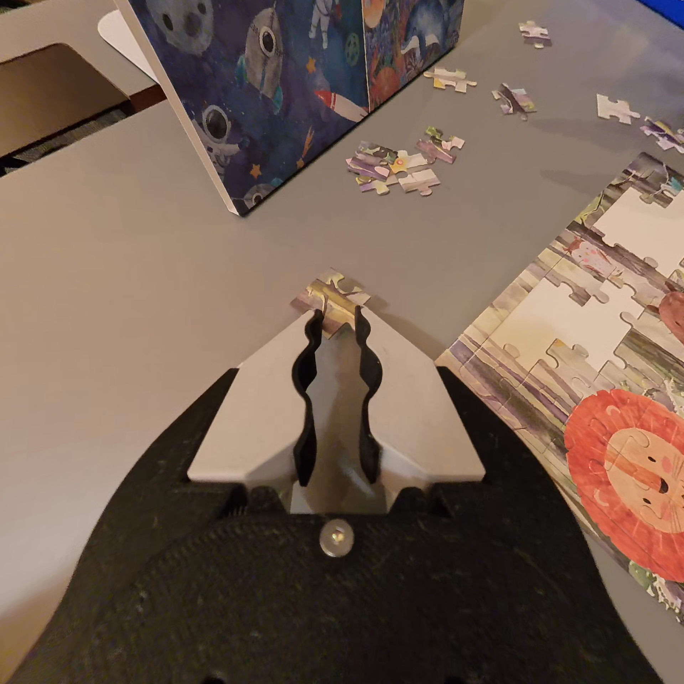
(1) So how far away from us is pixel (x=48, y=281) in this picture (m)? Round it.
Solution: 0.17 meters from the camera.
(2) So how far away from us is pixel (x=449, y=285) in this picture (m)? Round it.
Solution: 0.19 meters from the camera.
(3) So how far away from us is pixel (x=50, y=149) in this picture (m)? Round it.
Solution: 0.22 meters from the camera.
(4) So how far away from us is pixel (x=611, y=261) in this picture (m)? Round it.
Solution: 0.21 meters from the camera.
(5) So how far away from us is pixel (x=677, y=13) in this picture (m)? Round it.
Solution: 0.34 meters from the camera.
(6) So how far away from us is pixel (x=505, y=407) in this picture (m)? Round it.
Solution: 0.17 meters from the camera.
